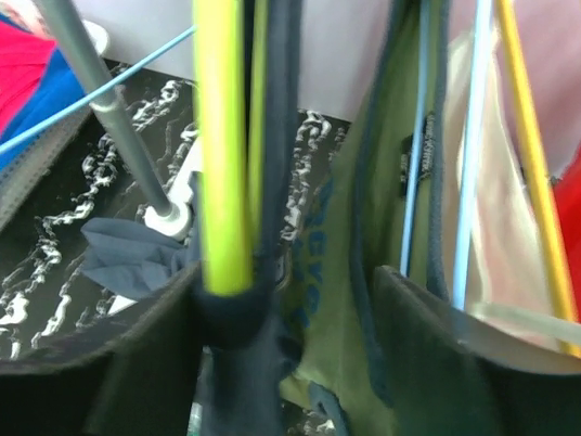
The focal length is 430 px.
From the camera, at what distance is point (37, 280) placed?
54.1 centimetres

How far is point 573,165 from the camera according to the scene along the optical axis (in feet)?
1.238

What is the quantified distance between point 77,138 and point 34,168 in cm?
8.6

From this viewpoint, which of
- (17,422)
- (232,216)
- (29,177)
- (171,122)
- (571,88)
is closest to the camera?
(17,422)

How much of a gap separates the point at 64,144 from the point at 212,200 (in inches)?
23.92

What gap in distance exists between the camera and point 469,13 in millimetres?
441

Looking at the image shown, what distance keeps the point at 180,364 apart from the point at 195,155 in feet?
1.686

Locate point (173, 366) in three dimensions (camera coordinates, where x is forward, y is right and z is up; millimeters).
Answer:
(108, -30, -38)

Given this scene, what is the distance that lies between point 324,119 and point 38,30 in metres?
0.435

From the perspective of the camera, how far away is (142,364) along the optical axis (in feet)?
0.284

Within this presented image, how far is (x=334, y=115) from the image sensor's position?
65.5 centimetres

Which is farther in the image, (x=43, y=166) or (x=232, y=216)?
(x=43, y=166)

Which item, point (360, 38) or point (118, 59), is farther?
point (118, 59)

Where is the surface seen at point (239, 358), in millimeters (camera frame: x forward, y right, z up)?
(128, -16, -43)

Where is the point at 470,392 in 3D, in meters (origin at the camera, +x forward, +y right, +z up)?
(0.069, 0.030, -0.029)

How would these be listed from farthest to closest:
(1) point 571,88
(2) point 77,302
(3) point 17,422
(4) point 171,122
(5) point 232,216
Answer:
(4) point 171,122 > (2) point 77,302 > (1) point 571,88 > (5) point 232,216 > (3) point 17,422

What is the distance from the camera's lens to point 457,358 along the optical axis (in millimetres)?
74

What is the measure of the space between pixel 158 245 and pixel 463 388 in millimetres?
496

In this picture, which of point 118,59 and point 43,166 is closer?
point 43,166

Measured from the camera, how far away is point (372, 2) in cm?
46.3

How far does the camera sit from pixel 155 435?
9.4 centimetres

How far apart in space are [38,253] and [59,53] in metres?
0.266

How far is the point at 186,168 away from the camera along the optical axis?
590 mm
